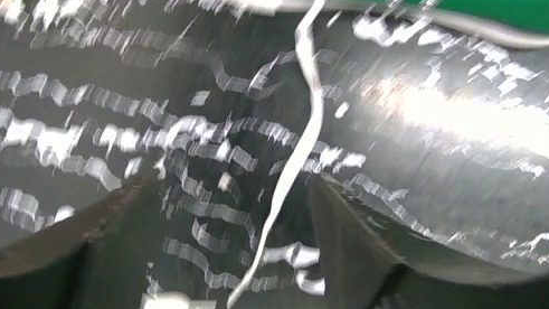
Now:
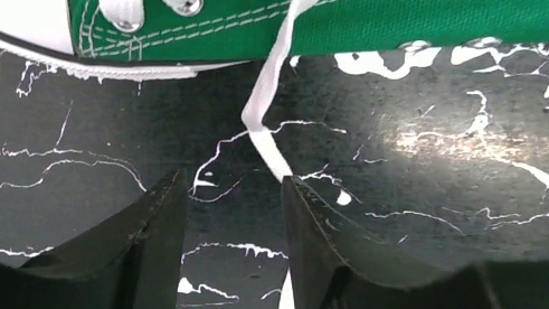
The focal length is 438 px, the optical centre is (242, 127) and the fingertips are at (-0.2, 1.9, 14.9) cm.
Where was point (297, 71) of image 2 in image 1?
[329, 30]
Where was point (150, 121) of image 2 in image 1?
[239, 37]
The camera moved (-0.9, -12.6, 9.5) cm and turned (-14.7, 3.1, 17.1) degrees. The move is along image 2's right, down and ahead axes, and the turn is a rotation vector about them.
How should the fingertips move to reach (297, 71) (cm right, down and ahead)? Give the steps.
In image 1: (329, 30)
Lens distortion: small
With the camera's turn undone = (329, 30) rotated by (14.7, -3.1, -17.1) degrees = (259, -116)
Parallax in y = -116 - 71 = -187 px
Pixels from centre = -116 - 127 = -243 px
Depth = (focal length × move down - pixels from centre × move ahead) / parallax = (438 × (-12.6) - (-243) × 9.5) / (-187) = (-5518.8 - (-2308.5)) / (-187) = -3210.3 / (-187) = 17.2 cm
Right of the camera = (x - centre x) × depth / focal length = (297 - 242) × 17.2 / 438 = 2.2 cm
Down from the camera = (y - centre y) × depth / focal length = (71 - 127) × 17.2 / 438 = -2.2 cm
Offset = (right, down, depth) - fingertips = (2.2, -2.2, 17.2) - (-0.2, 1.9, 14.9) = (2.4, -4.1, 2.3) cm
If I closed now, would that point be between the fingertips? no
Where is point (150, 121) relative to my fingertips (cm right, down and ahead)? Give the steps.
In image 1: (239, 37)
Lens distortion: small
With the camera's turn undone = (239, 37) rotated by (14.7, -3.1, -17.1) degrees = (167, -79)
Parallax in y = -79 - 121 = -200 px
Pixels from centre = -79 - 127 = -206 px
Depth = (focal length × move down - pixels from centre × move ahead) / parallax = (438 × (-12.6) - (-206) × 9.5) / (-200) = (-5518.8 - (-1957)) / (-200) = -3561.8 / (-200) = 17.8 cm
Right of the camera = (x - centre x) × depth / focal length = (150 - 242) × 17.8 / 438 = -3.7 cm
Down from the camera = (y - centre y) × depth / focal length = (121 - 127) × 17.8 / 438 = -0.2 cm
Offset = (right, down, depth) - fingertips = (-3.7, -0.2, 17.8) - (-0.2, 1.9, 14.9) = (-3.5, -2.1, 2.9) cm
If I closed now, would that point be between the fingertips? no
